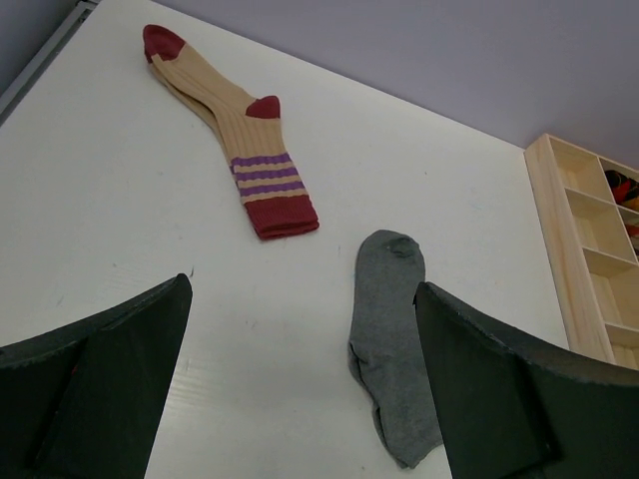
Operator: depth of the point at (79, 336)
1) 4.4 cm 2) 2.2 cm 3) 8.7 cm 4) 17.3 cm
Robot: 3
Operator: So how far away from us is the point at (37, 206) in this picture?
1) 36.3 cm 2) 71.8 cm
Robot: 1
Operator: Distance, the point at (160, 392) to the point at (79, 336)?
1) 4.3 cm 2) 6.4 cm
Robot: 1
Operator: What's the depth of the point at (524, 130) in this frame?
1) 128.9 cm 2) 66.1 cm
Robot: 2
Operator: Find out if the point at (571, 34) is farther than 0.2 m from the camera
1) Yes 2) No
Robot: 1
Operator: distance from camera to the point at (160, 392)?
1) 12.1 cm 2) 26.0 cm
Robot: 1
